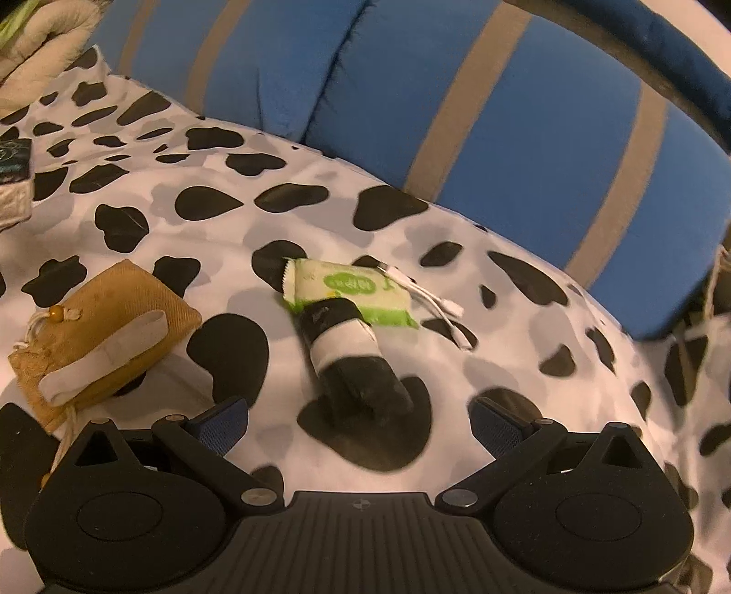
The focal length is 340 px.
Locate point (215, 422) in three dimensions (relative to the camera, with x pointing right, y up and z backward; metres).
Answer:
(-0.046, -0.033, -0.098)

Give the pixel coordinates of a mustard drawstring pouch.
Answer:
(105, 329)

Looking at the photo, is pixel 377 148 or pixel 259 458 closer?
pixel 259 458

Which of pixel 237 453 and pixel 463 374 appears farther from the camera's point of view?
pixel 463 374

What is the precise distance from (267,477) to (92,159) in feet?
1.522

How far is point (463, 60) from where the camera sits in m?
0.306

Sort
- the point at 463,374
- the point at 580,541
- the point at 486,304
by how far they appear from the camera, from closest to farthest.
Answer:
the point at 580,541 → the point at 463,374 → the point at 486,304

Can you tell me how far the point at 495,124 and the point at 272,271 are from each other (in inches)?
11.54

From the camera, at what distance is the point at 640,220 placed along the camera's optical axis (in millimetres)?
295

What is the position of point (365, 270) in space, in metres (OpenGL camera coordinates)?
(0.004, 0.039, -0.285)

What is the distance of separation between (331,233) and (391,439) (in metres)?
0.213

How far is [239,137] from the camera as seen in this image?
16.38 inches

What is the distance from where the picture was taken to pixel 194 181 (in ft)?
1.006

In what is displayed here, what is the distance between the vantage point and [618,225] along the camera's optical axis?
12.18 inches

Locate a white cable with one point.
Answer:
(429, 301)

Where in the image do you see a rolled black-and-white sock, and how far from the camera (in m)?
[352,352], 0.203 m

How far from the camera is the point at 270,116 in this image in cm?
40.7

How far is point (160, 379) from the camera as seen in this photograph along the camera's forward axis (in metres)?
0.180

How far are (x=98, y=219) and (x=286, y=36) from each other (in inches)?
13.94

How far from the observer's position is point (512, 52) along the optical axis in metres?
0.283

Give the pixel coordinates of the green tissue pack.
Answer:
[346,292]
